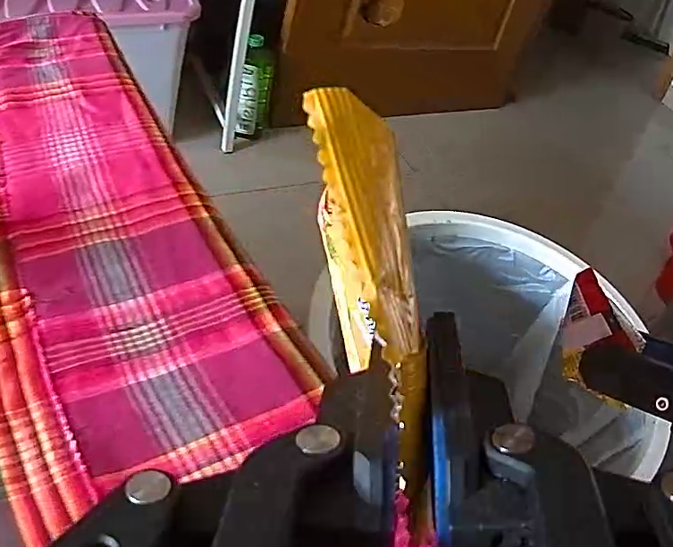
Between the bin at (508,230) and the point at (33,19), how far is it in inches?
~17.1 inches

The pink plaid cloth at (106,288) to the point at (612,53), how far in inches?
~116.5 inches

Figure out whether the pink plaid cloth at (106,288) or the bin at (508,230) is nearer the camera.
The pink plaid cloth

What distance is the point at (33,19) from the camera at in inches?
~15.1 inches

Relative to the camera, is the point at (335,482) farther off than the point at (612,53)?
No

Estimate how far from the lens the point at (160,263) is. Use inches.
~10.1 inches

The point at (2,170): less than 20 inches from camera?
Yes

